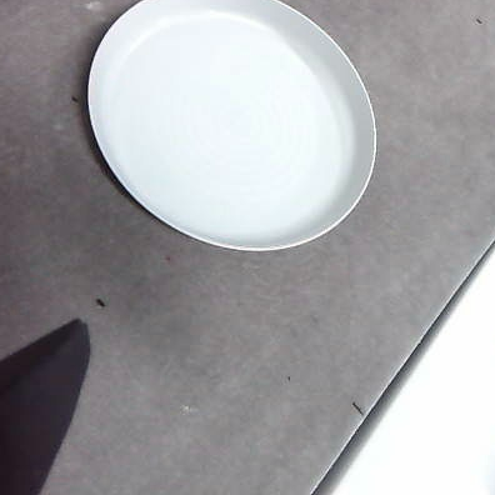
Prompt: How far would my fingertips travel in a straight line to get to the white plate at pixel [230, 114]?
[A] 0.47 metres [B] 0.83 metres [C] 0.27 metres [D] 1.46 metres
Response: C

